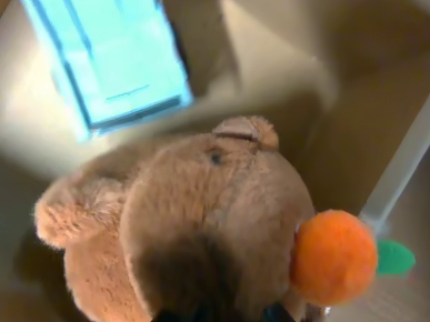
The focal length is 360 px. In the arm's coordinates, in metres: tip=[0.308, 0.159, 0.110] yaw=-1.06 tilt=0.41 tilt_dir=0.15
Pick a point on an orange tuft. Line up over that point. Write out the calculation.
Orange tuft: at (333, 257)
Going straight down, the gripper lands at: (220, 320)
Offset right in the image: about 0.026 m
Offset up in the image: about 0.018 m
Image right, in the arm's axes = (cos(yaw), sin(yaw)) = (cos(-1.06), sin(-1.06)) = (0.489, -0.872)
Image up, in the arm's axes = (-sin(yaw), cos(yaw)) = (0.872, 0.489)
Move = offset right * image right + offset up * image up = 0.026 * (0.489, -0.872) + 0.018 * (0.872, 0.489) = (0.028, -0.014) m
New position = tip + move = (0.308, 0.159) + (0.028, -0.014) = (0.336, 0.145) m
Length of the move = sqrt(0.028^2 + (-0.014)^2) = 0.031 m
Already lined up (within 0.02 m)? 0.031 >= 0.02, so no
